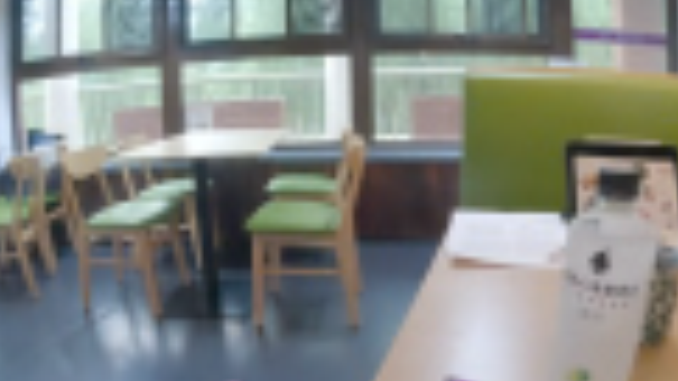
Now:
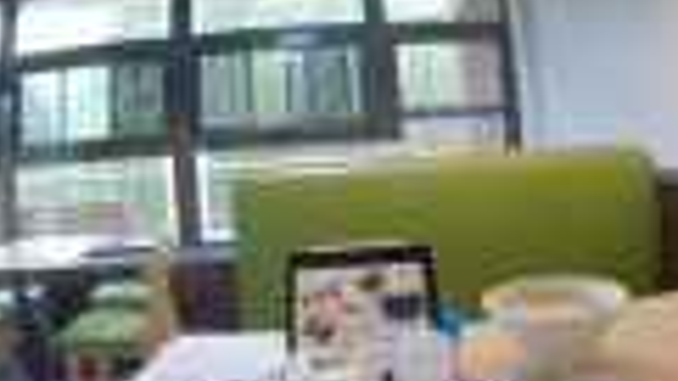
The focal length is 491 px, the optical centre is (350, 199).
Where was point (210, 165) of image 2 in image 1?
[385, 68]
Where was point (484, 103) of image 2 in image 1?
[650, 32]
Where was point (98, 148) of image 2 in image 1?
[270, 46]
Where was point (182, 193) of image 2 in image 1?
[357, 93]
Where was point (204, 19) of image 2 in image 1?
out of view
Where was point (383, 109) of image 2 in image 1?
[557, 26]
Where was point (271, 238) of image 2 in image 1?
[497, 133]
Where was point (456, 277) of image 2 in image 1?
hidden
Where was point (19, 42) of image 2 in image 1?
out of view
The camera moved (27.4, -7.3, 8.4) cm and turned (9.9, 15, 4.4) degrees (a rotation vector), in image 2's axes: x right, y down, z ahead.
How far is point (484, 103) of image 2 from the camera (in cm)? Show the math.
In image 1: (650, 32)
Lens distortion: too large to triangulate
Estimated depth ≈ 362.6 cm
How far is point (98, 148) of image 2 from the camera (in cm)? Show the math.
In image 1: (270, 46)
Lens distortion: too large to triangulate
Estimated depth ≈ 292.7 cm
